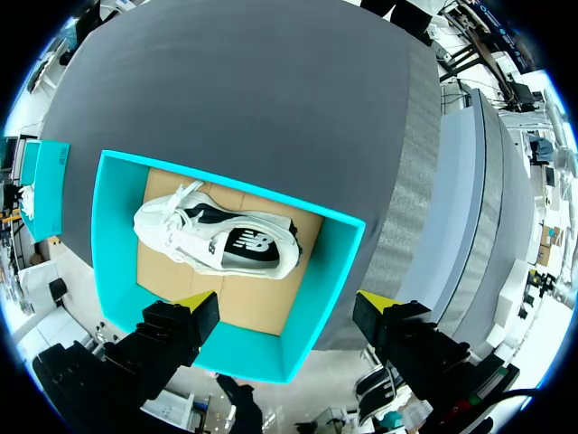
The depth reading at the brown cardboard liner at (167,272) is thirty-three centimetres.
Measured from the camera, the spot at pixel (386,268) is thirty-eight centimetres away.
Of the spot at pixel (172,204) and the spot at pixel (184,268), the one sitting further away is the spot at pixel (184,268).
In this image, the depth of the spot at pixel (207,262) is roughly twenty-two centimetres.
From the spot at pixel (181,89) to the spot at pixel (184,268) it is thirty-seven centimetres.
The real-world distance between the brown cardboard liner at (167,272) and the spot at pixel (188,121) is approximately thirty centimetres.
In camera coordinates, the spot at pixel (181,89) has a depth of twenty-eight centimetres.
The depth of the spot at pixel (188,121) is twenty-nine centimetres.
